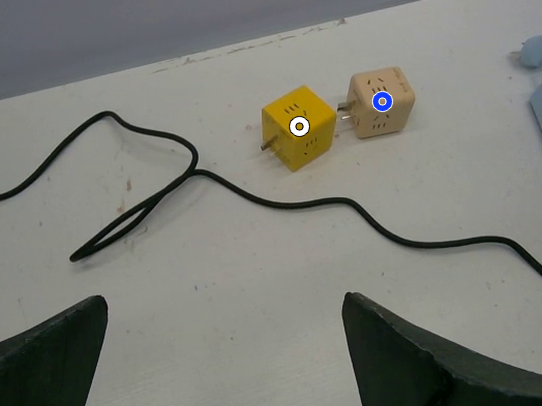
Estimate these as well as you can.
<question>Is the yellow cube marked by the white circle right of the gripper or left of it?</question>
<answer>Going by the photo, right.</answer>
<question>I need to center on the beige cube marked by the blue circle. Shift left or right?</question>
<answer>Right, that's it.</answer>
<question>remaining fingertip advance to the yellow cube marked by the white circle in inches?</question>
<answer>Around 11.2 inches to go.</answer>
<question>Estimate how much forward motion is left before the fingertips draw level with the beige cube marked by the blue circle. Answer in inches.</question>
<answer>Approximately 12.4 inches.</answer>
